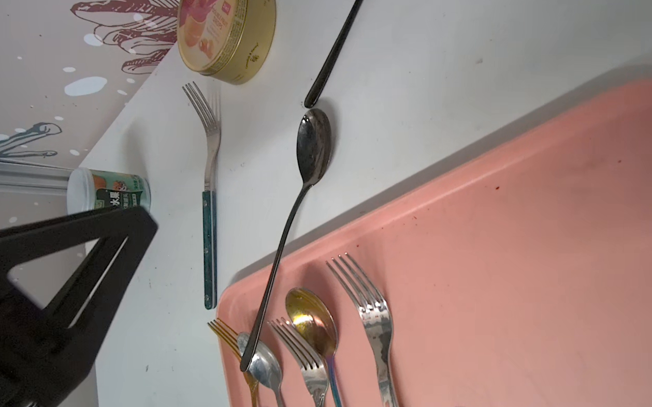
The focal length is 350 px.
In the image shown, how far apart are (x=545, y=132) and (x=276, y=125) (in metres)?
0.219

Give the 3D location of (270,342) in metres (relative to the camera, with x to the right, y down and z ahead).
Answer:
(-0.048, 0.116, 0.310)

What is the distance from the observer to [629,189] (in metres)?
0.150

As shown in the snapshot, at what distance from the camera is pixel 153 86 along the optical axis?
491 mm

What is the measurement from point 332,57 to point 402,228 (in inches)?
5.45

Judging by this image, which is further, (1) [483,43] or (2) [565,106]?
(1) [483,43]

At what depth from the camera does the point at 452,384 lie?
199mm

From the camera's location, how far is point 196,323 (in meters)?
0.397

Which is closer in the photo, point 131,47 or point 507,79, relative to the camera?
point 507,79

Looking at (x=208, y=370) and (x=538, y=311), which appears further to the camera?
(x=208, y=370)

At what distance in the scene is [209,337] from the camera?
37.8 cm

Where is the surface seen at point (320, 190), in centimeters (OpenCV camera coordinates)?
(-0.2, -0.9, 28.2)

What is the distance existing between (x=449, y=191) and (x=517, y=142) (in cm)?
4.6

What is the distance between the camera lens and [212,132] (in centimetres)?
39.1

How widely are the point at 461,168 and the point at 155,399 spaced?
1.527 ft

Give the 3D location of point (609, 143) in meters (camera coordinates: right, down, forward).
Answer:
(0.136, -0.027, 0.157)

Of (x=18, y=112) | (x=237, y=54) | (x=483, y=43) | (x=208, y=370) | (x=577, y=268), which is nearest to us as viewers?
(x=577, y=268)

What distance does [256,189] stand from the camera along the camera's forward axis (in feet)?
1.106

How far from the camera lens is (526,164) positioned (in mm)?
181

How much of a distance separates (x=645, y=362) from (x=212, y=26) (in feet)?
1.207

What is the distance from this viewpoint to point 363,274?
0.810 ft

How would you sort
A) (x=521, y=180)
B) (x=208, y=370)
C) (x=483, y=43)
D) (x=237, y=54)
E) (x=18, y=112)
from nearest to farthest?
(x=521, y=180), (x=483, y=43), (x=237, y=54), (x=208, y=370), (x=18, y=112)

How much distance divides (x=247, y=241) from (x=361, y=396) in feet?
0.559
